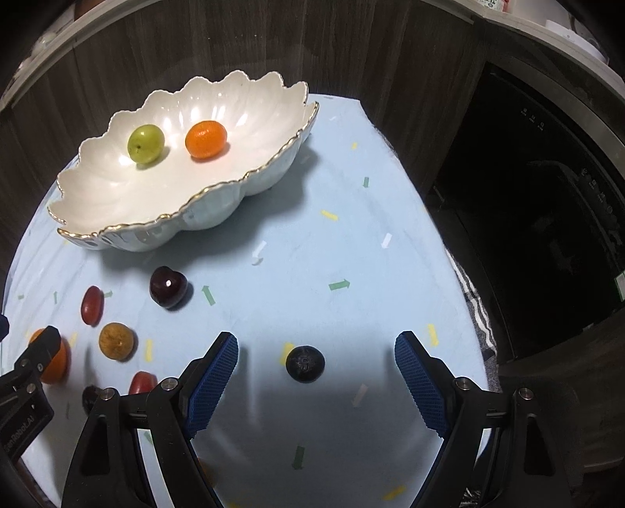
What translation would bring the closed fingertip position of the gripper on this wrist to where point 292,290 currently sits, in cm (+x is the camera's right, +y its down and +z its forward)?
(-1.6, -2.3, 3.0)

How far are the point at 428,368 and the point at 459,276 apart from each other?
0.425 ft

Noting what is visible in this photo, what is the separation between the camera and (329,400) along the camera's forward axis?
0.126m

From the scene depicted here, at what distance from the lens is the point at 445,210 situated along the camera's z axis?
0.661 metres

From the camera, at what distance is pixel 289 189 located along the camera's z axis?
0.676ft

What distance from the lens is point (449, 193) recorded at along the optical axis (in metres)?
0.630

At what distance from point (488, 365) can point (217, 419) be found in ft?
0.625

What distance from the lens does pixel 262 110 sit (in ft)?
0.774

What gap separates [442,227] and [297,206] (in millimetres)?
658

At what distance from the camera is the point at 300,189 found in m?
0.207

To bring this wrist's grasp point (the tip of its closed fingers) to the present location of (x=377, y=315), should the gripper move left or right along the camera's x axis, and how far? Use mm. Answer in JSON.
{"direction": "right", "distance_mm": 39}

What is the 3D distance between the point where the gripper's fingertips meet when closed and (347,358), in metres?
0.027

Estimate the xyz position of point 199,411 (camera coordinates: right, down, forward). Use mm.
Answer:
(-41, 49, 67)

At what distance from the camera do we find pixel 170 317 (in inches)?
5.66

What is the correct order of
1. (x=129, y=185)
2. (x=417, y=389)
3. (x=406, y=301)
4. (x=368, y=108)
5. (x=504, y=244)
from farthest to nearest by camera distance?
(x=368, y=108)
(x=504, y=244)
(x=129, y=185)
(x=406, y=301)
(x=417, y=389)

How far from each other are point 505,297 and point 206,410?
2.082 ft

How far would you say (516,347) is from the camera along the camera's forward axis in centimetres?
41.0

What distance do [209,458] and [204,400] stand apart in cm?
7.2

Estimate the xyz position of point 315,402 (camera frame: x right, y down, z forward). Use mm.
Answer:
(0, 77, 125)

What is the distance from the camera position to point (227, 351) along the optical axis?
0.344 ft

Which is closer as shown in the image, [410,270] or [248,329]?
[248,329]

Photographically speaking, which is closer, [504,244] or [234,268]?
[234,268]

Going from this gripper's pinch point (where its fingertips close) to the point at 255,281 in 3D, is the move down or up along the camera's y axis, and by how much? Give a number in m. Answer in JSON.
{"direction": "up", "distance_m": 0.029}

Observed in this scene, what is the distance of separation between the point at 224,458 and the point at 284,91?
32.7 centimetres

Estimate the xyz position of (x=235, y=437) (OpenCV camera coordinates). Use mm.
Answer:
(-46, 97, 109)

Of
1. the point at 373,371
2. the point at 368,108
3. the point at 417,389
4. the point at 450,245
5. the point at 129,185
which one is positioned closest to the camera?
the point at 417,389

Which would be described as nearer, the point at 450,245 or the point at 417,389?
the point at 417,389
